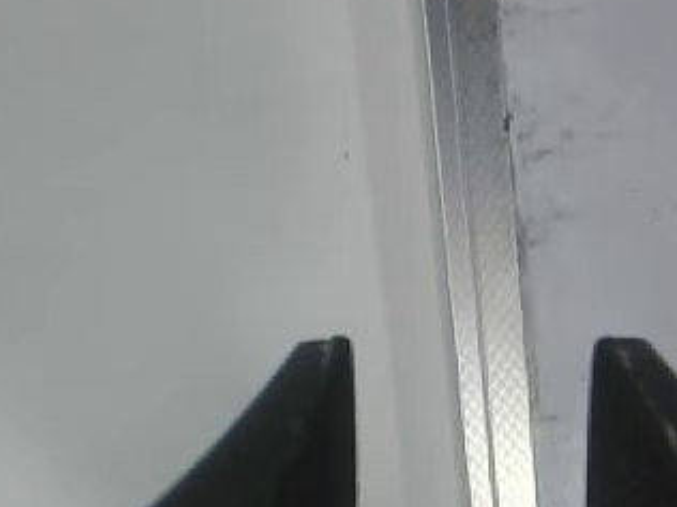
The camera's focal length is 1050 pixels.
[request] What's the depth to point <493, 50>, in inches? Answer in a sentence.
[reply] The distance between the lens and point <493, 50> is 8.8 inches.
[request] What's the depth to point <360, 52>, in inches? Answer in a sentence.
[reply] The distance between the lens and point <360, 52> is 9.2 inches.
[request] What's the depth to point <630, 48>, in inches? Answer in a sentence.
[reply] The distance between the lens and point <630, 48> is 8.7 inches.
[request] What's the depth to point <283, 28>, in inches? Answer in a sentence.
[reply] The distance between the lens and point <283, 28> is 9.2 inches.
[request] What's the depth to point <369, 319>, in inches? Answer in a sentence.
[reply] The distance between the lens and point <369, 319> is 10.2 inches.
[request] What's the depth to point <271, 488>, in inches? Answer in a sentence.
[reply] The distance between the lens and point <271, 488> is 3.5 inches.
